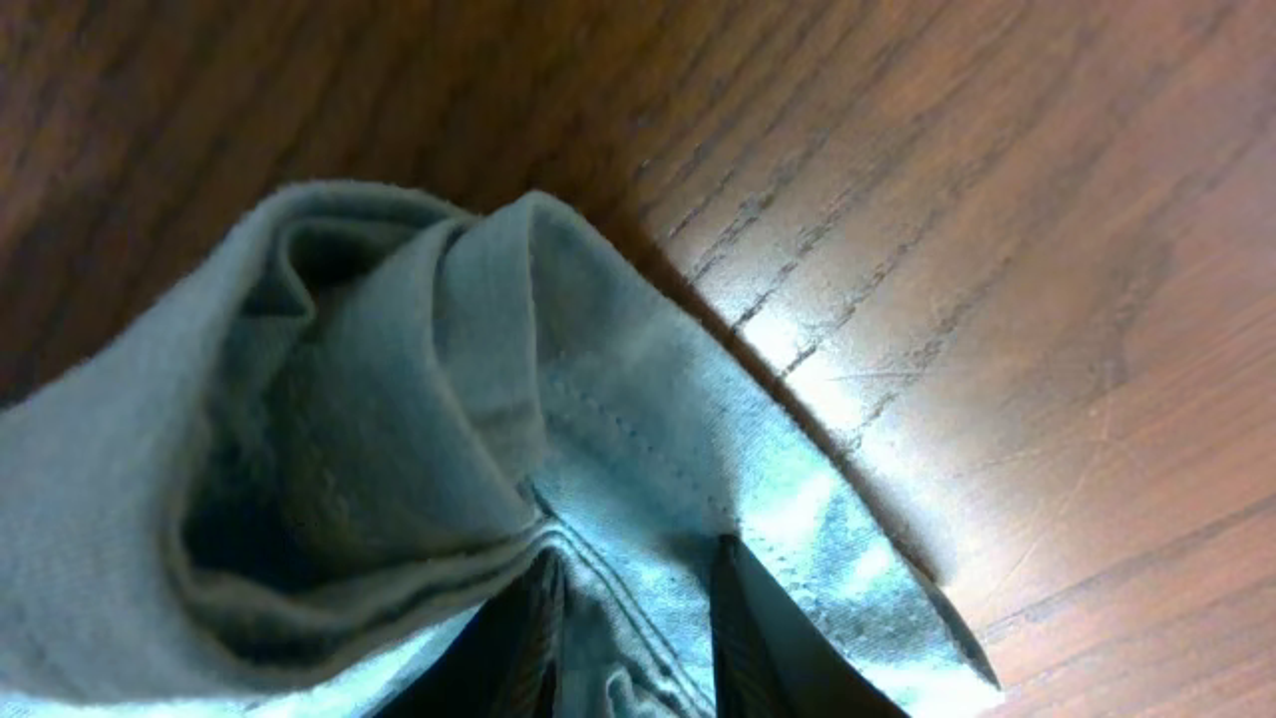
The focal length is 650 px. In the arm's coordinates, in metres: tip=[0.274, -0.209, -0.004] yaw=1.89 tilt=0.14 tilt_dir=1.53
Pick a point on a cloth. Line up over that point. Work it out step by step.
Cloth: pixel (413, 401)
Spot straight below the gripper: (627, 573)
Error right in the picture ≈ -0.025 m
Error up in the picture ≈ 0.036 m
Picture right, in the arm's axes = (cos(yaw), sin(yaw)) = (cos(1.89), sin(1.89)) = (-0.314, 0.949)
Picture up, in the arm's axes = (-sin(yaw), cos(yaw)) = (-0.949, -0.314)
Move = error right * picture right + error up * picture up = -0.025 * (-0.314, 0.949) + 0.036 * (-0.949, -0.314) = (-0.026, -0.035) m
Goal = tip + move = (0.274, -0.209) + (-0.026, -0.035) = (0.248, -0.244) m
Length of the move = sqrt((-0.026)^2 + (-0.035)^2) = 0.044 m
Lined up before the move (within 0.02 m)? 0.044 >= 0.02, so no
